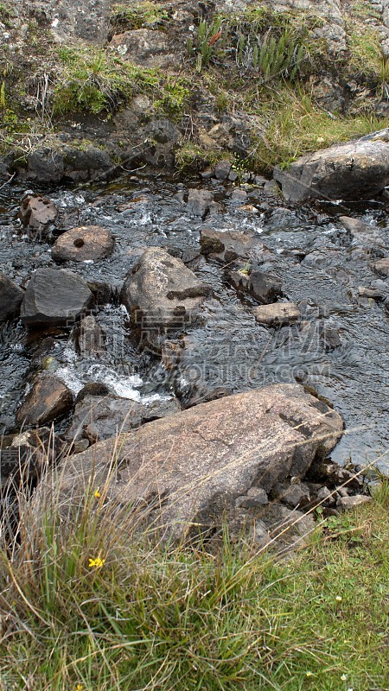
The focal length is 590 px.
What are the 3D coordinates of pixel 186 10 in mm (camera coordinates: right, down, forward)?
(-136, -5554, 9703)

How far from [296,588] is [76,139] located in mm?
7213

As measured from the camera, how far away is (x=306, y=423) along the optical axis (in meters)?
4.00

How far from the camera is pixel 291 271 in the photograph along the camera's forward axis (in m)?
6.60

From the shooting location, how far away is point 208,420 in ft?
12.9

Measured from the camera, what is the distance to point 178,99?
29.3 feet

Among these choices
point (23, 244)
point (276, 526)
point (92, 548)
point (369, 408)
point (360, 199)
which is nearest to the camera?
point (92, 548)

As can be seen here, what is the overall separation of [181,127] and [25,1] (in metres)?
3.38

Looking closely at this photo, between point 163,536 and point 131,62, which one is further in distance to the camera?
point 131,62

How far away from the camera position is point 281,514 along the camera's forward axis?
352cm

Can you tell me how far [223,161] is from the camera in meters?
8.64

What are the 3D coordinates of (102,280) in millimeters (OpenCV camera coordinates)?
(-991, -703, 6301)

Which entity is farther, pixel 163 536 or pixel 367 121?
pixel 367 121

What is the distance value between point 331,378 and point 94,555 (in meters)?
3.10

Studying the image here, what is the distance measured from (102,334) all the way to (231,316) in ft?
4.28

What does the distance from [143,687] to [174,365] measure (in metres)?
3.16

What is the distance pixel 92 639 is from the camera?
2.29 meters

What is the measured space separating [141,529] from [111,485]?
0.55 metres

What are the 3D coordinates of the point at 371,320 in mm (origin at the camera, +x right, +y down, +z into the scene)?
(1743, -243, 5770)

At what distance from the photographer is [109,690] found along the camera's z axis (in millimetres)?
2242

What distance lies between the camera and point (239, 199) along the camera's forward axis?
26.4 ft

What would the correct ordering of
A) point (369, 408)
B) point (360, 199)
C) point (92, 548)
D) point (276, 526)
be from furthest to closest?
point (360, 199), point (369, 408), point (276, 526), point (92, 548)

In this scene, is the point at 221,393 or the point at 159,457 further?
the point at 221,393
